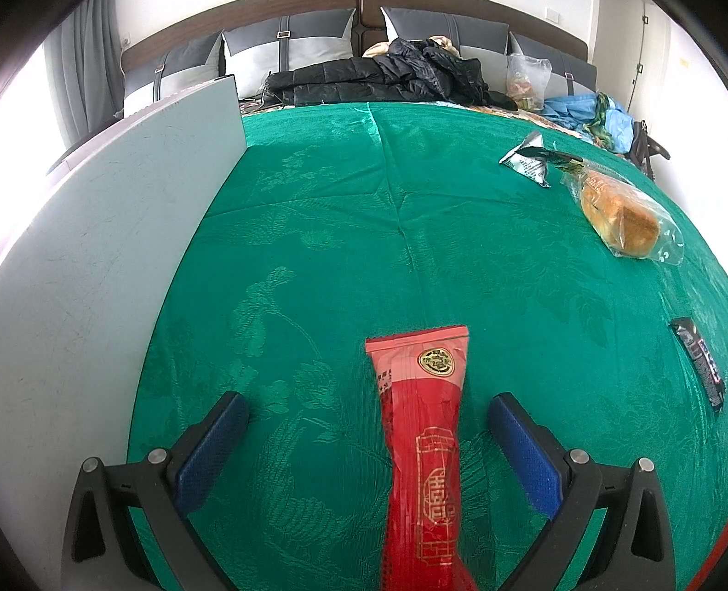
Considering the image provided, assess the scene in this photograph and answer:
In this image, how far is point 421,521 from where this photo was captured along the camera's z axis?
6.2 centimetres

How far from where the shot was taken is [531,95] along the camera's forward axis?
83.4 cm

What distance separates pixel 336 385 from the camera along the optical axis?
0.115m

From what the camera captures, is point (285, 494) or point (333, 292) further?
point (333, 292)

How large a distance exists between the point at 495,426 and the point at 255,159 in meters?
0.310

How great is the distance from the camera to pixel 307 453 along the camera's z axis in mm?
97

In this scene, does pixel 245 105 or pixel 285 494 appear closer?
pixel 285 494

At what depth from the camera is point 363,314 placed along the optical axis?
0.452 ft

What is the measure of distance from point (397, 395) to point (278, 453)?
0.054m

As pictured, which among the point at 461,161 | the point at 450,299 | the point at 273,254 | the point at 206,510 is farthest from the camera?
the point at 461,161

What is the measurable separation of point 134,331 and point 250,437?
86mm

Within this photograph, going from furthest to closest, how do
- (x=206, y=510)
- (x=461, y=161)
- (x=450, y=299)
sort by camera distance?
(x=461, y=161)
(x=450, y=299)
(x=206, y=510)

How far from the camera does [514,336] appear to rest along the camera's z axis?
128mm

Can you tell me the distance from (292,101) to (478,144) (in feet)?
2.165

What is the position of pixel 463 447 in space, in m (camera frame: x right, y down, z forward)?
(0.040, 0.060, 0.096)

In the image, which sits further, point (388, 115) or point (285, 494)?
point (388, 115)

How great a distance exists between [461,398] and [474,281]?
6.9 cm

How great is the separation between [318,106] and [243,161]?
237 millimetres

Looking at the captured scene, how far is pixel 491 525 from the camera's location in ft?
0.242

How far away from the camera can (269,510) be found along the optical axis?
0.265 feet

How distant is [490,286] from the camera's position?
0.489 feet

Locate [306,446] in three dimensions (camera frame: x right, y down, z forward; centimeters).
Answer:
(-2.3, 5.9, 9.8)

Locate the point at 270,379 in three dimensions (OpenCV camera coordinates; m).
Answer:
(-0.041, 0.036, 0.116)
